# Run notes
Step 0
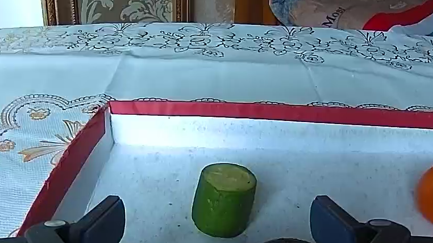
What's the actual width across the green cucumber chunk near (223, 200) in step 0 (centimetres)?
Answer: 3.2 cm
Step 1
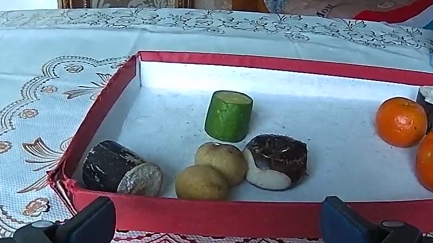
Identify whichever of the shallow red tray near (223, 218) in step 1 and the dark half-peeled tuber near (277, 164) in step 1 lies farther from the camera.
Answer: the dark half-peeled tuber
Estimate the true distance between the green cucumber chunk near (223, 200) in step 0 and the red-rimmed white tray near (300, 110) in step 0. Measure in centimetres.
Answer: 10.4 cm
